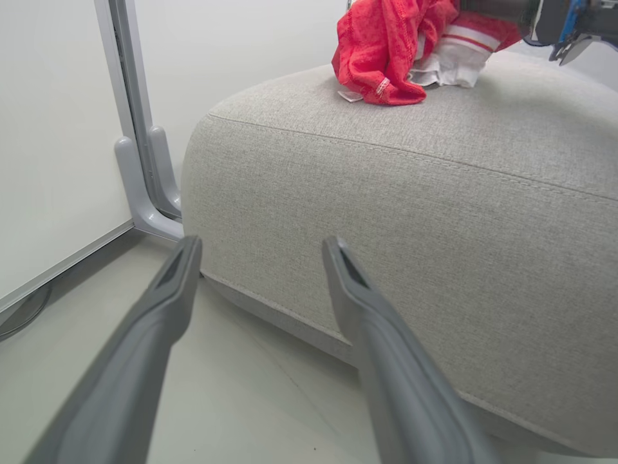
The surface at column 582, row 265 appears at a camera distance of 23.4cm.
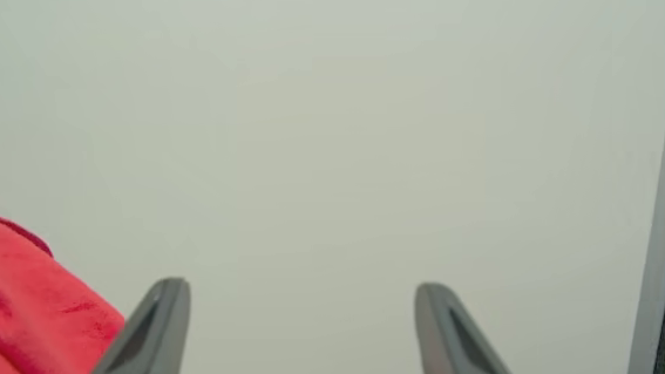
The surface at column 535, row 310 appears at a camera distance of 68.0cm.
